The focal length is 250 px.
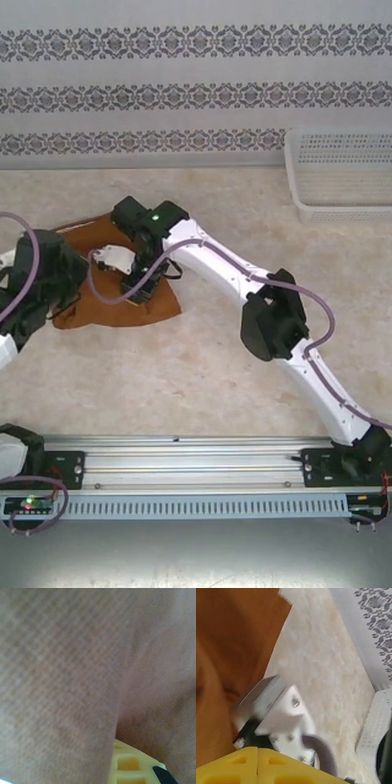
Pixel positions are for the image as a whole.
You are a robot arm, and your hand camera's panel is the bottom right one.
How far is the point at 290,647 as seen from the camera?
0.439m

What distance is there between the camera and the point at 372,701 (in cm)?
71.0

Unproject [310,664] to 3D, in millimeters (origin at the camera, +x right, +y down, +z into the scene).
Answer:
(30, -42, 489)

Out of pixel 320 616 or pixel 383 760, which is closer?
pixel 383 760

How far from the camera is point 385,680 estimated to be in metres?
0.727

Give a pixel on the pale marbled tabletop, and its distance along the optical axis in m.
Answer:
[318, 640], 0.511 m

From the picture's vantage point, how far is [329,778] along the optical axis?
0.074 m

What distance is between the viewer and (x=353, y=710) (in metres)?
0.629

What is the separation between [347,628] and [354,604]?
0.057 m

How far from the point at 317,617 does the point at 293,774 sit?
1.515 ft

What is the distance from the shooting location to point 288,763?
0.267 ft

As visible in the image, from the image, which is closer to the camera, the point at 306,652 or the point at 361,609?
the point at 306,652

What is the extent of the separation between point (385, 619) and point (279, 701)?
0.487 m

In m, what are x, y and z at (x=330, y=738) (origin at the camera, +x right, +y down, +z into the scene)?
(0.075, 0.108, 0.551)

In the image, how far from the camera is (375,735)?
24.73 inches

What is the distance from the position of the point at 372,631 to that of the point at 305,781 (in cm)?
58.9

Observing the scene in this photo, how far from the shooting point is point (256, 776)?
0.071 m

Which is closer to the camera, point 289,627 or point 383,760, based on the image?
point 383,760
